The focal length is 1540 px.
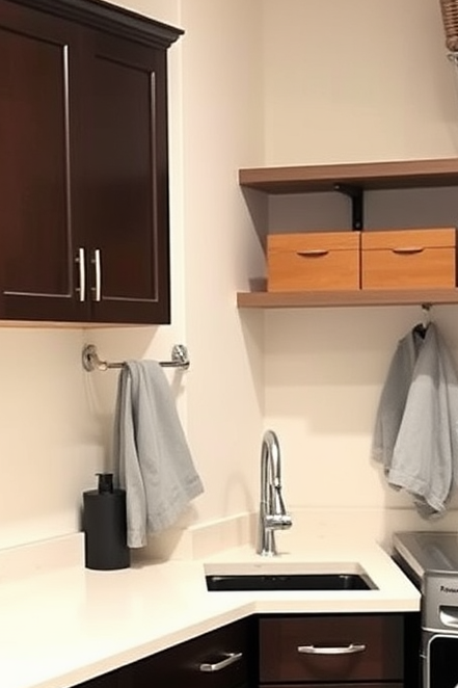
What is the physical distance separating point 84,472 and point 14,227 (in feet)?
3.01

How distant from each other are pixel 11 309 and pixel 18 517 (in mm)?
673

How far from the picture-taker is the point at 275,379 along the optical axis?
4.42 meters

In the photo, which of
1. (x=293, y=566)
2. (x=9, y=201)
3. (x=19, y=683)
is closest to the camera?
(x=19, y=683)

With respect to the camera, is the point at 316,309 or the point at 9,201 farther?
the point at 316,309

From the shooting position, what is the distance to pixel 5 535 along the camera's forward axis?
142 inches

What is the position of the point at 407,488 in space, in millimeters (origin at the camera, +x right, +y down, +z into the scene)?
(475, 385, 4101)

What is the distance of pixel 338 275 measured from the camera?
4.08 metres

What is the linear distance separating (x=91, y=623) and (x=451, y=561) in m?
1.00

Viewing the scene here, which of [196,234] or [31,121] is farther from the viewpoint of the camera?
[196,234]

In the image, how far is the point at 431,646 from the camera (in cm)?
347

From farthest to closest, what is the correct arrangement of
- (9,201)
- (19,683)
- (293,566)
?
(293,566), (9,201), (19,683)

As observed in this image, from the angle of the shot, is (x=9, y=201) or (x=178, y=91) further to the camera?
(x=178, y=91)

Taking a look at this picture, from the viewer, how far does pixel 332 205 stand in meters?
4.38

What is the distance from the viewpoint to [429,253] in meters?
4.01

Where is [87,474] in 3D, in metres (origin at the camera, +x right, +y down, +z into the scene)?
(-0.36, 0.33, 3.93)

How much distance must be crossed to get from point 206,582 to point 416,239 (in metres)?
1.04

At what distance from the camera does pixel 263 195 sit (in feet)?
14.4

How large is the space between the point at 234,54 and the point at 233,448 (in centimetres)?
105

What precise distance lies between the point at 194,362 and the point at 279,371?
526 millimetres

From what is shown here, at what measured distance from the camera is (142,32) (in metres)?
3.68

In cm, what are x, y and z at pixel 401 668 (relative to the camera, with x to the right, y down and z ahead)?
(39, 74, 347)

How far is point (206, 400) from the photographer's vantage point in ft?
13.2
